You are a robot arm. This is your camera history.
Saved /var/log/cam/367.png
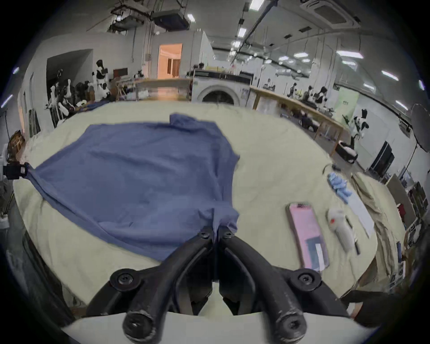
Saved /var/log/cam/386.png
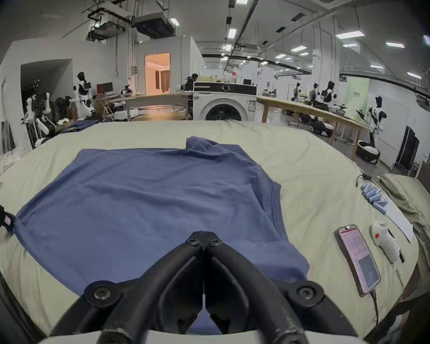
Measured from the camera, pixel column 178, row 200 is 28 centimetres away.
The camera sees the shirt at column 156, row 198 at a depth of 28 centimetres.
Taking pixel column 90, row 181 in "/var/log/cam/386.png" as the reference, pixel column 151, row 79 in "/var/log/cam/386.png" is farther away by 522 centimetres.
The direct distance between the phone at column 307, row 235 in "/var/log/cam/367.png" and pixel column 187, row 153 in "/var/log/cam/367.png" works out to 34 centimetres.
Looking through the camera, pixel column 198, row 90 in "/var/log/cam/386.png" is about 119 centimetres away.
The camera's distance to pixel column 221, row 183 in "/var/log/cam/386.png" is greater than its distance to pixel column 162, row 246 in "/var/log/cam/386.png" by 14 centimetres.
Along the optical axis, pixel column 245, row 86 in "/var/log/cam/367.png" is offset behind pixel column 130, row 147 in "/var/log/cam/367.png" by 77 centimetres.
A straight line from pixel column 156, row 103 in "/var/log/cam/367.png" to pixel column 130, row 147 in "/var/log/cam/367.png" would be 62 centimetres long.
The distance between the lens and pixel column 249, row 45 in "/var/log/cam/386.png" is 594 centimetres.
